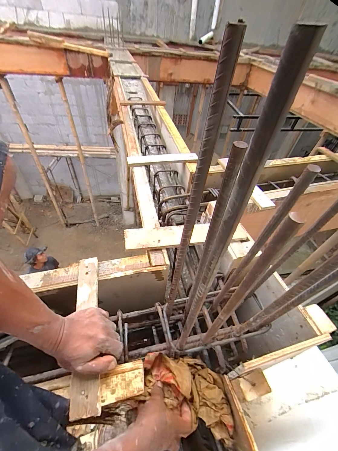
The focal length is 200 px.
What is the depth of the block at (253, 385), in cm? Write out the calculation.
Edges: (235, 393), (266, 379)
True span ≈ 7.0 cm
Span in pixels = √((266 − 235)² + (393 − 379)²) = 34 px
Distance from the camera = focal length × true span ÷ span in pixels = 200 × 7.0 ÷ 34 = 41.2 cm
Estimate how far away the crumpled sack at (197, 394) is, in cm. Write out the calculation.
Edges: (147, 354), (230, 447)
True span ≈ 27.3 cm
Span in pixels = √((230 − 147)² + (447 − 354)²) = 125 px
Distance from the camera = focal length × true span ÷ span in pixels = 200 × 27.3 ÷ 125 = 43.7 cm
